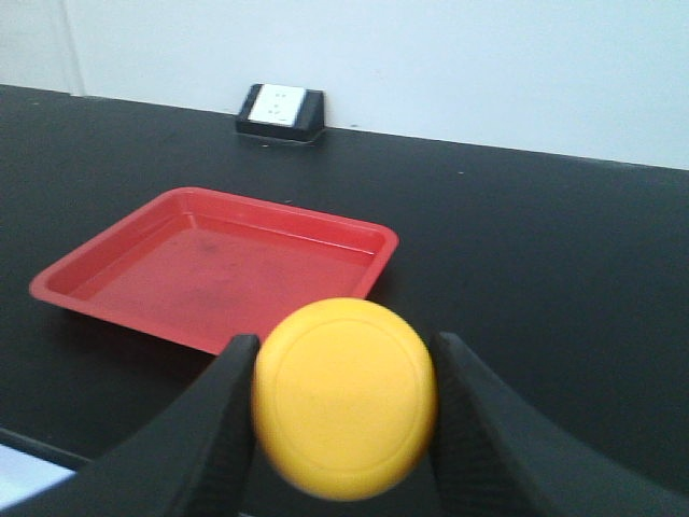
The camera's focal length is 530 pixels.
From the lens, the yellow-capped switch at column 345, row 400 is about 4 inches away.
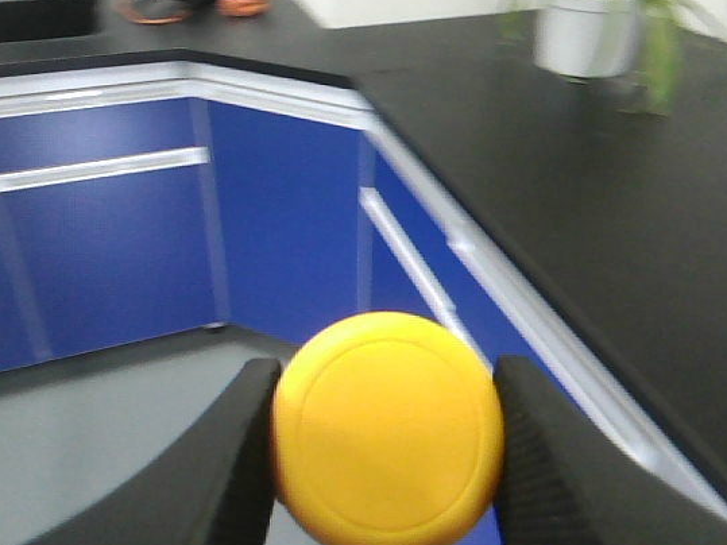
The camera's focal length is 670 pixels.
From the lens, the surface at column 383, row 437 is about 4 inches away.
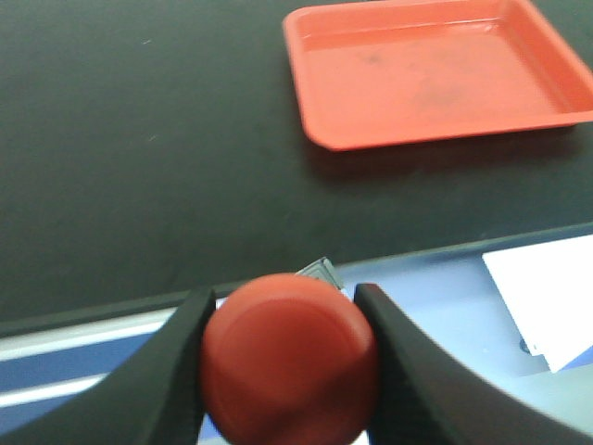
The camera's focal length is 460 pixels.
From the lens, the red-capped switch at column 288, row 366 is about 4 inches away.
